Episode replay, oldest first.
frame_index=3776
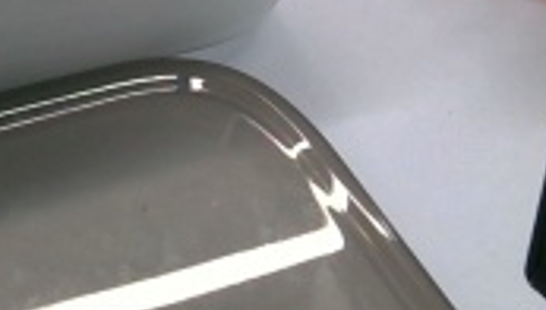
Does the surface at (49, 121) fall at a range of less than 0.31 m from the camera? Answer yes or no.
Yes
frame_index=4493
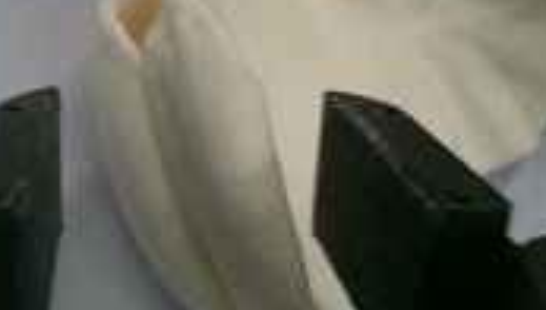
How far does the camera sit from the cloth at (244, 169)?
0.093 m
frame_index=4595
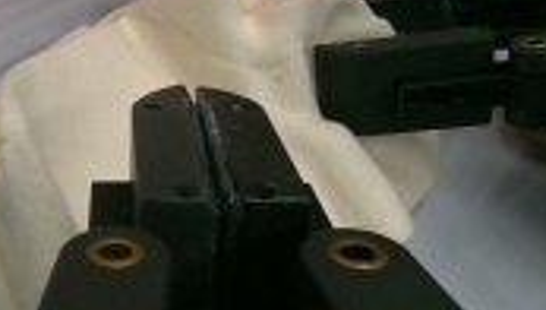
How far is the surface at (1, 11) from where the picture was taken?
0.164 m
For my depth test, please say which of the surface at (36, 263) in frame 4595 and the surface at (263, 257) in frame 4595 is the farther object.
The surface at (36, 263) in frame 4595
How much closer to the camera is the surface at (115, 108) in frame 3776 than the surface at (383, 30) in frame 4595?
0.037 m
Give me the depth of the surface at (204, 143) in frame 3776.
0.157 m
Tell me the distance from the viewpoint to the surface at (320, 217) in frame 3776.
0.158 m
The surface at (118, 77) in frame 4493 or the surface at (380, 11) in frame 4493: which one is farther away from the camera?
The surface at (380, 11) in frame 4493
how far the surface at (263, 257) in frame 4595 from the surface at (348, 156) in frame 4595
0.097 m
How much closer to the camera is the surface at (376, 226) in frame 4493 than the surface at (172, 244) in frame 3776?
0.054 m
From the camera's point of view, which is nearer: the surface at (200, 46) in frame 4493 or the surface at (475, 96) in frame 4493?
The surface at (200, 46) in frame 4493
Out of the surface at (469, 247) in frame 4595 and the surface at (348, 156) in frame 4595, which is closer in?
The surface at (348, 156) in frame 4595
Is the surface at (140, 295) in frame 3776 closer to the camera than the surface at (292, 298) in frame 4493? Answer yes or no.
No
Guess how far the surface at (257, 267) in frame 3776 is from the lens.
0.145 m
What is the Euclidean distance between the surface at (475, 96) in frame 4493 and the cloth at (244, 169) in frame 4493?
0.089 m
